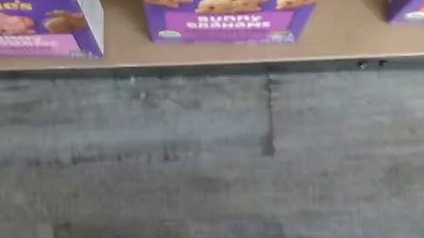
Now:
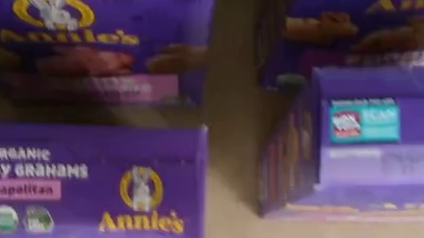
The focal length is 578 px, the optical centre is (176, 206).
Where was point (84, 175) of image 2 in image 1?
out of view
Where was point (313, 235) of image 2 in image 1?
[192, 55]
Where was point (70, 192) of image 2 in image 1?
out of view
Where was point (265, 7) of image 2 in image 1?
out of view
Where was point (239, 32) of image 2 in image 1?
out of view
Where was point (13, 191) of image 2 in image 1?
out of view
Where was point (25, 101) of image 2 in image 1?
out of view
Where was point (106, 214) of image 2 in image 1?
out of view
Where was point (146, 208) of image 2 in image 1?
out of view
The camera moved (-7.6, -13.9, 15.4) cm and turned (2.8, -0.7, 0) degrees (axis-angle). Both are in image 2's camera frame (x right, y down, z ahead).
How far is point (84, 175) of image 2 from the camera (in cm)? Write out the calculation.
Same point in image 1: out of view, so can't triangulate
Depth by eye ~ 21.3 cm
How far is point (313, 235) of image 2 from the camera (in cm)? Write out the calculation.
Same point in image 1: (192, 55)
Lens distortion: small
Without the rotation = (192, 55) rotated by (-2.8, 0.7, 0) degrees = (199, 85)
Shift in y = 85 - 235 = -150 px
Pixels from centre = 85 - 206 = -121 px
Depth = (focal length * move down - pixels from centre * move ahead) / shift = (578 * (-13.9) - (-121) * 15.4) / (-150) = (-8034.2 - (-1863.4)) / (-150) = -6170.8 / (-150) = 41.1 cm
